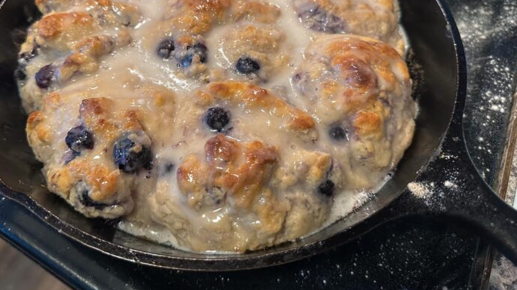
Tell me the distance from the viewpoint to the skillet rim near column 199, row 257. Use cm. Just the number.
35.5

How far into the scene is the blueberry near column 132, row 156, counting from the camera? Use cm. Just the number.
37.5

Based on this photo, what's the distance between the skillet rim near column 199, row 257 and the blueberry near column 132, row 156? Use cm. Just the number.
6.7

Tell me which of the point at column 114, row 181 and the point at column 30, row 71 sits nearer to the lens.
point at column 114, row 181

